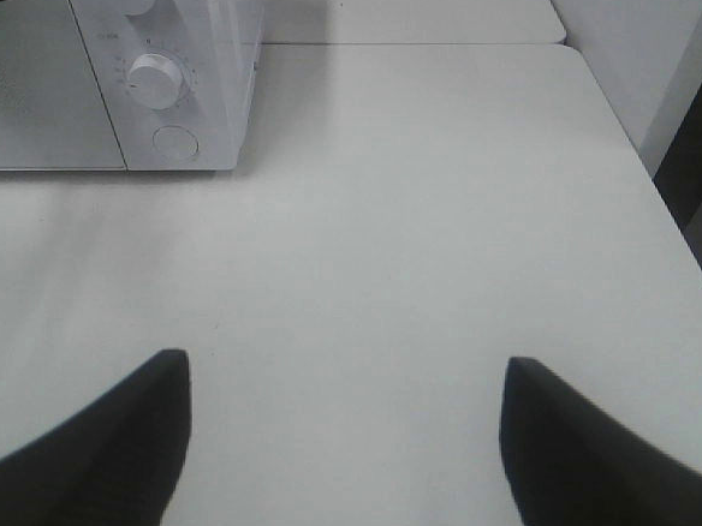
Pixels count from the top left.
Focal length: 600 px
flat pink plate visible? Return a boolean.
false
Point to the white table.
(424,211)
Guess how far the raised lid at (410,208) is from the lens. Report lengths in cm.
I can't see the raised lid here.
